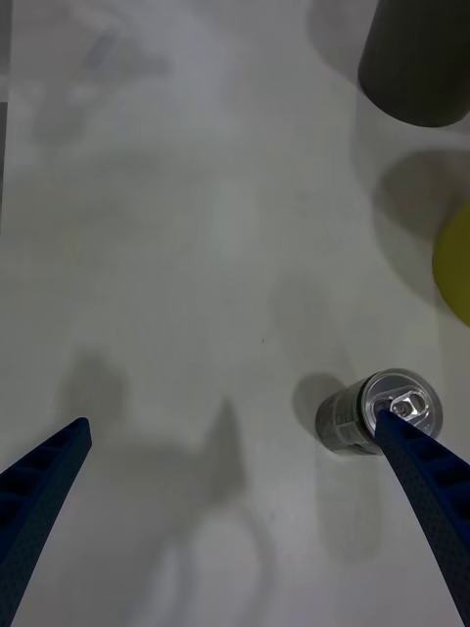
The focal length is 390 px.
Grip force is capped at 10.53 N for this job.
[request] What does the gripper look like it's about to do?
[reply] probably pick up an object from the table
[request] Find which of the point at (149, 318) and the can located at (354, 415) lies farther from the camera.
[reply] The point at (149, 318) is farther.
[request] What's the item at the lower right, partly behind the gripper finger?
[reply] a metal drink can
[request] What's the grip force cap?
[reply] The grip force cap is 10.53 N.
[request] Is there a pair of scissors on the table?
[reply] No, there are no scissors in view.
